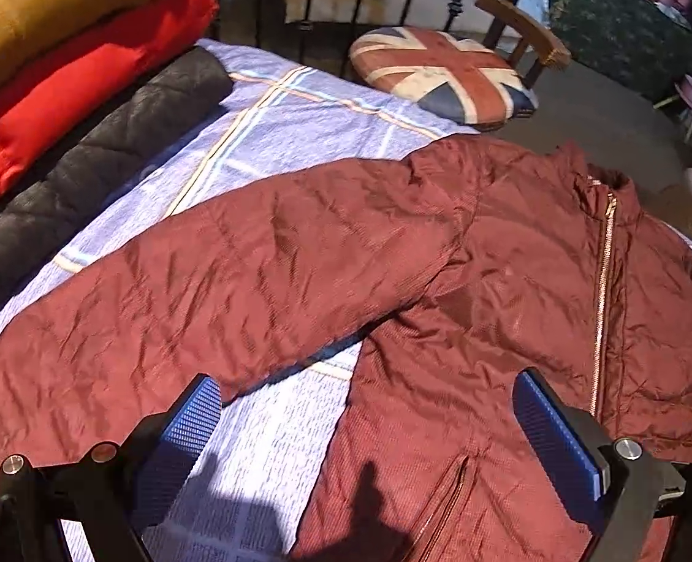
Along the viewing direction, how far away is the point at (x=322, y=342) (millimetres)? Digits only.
257
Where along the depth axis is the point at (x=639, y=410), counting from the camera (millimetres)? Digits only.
282
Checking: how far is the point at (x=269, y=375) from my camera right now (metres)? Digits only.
0.275
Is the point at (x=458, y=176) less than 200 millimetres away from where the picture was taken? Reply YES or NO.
NO
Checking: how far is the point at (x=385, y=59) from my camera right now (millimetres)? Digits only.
589
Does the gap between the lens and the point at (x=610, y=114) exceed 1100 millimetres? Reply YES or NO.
YES
